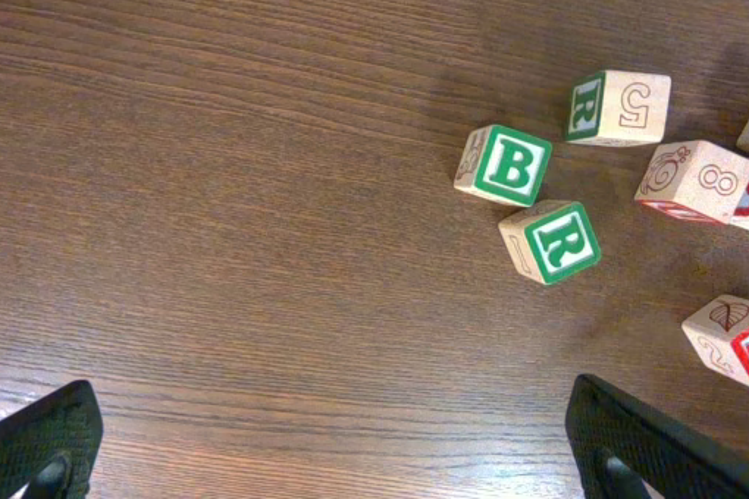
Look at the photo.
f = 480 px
Measured along the approach axis, the fingertips are short of the block at pixel (742,335) by 0.112 metres.
The lateral shift required before the jaws line up with the block at pixel (742,335) is 0.194 metres right.
